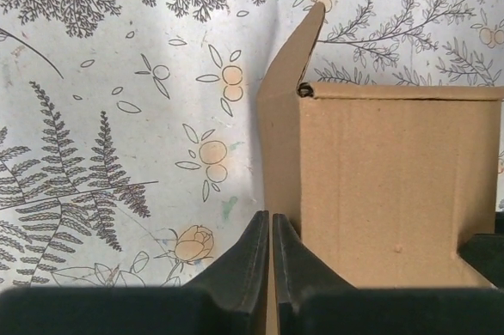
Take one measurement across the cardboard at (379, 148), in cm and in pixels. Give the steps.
Physical size ~ 10.1 cm
Endpoints: (260, 138), (496, 158)
Size in pixels = sqrt((496 - 260)**2 + (158 - 138)**2) = 237 px
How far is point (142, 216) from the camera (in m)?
0.17
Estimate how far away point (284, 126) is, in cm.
14.2
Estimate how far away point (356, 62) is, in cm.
18.9
